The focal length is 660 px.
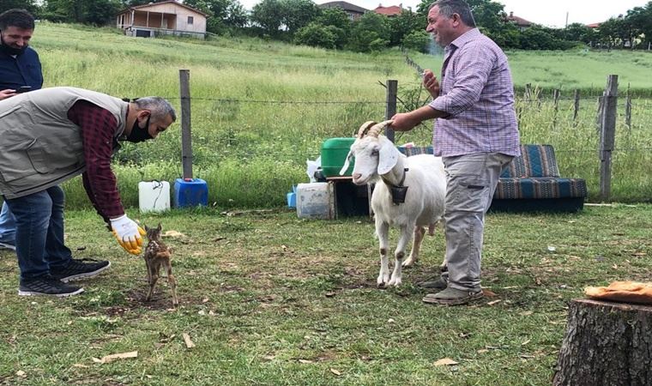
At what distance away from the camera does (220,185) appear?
9.75 meters

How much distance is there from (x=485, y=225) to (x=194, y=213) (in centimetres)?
386

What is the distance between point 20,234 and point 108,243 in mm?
2304

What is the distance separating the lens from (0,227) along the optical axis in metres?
6.66

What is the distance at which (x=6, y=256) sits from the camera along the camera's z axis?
636cm

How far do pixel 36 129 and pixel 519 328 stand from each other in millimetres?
3455

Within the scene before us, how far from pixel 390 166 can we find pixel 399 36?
50.5 m

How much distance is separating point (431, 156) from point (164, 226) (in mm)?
3496

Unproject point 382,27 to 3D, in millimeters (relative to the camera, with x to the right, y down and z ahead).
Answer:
(4730, -13900, 55656)

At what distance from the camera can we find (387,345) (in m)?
3.89

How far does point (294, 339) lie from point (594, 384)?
5.72ft

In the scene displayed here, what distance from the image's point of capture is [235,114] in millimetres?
15516

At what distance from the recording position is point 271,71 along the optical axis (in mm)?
28328

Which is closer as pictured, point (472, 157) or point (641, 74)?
point (472, 157)

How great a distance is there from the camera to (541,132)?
40.9ft

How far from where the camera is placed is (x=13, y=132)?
4469 mm

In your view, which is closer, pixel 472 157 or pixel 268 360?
pixel 268 360

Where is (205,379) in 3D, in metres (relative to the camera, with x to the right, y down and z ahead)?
(-0.61, 0.95, 3.36)

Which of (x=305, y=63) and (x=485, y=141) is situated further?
(x=305, y=63)

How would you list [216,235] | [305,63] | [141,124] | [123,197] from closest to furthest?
[141,124] < [216,235] < [123,197] < [305,63]

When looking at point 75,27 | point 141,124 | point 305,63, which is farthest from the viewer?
point 75,27

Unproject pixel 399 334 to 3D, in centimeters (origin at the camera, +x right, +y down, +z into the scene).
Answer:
(45, 88, 409)

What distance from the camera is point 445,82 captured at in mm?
4910
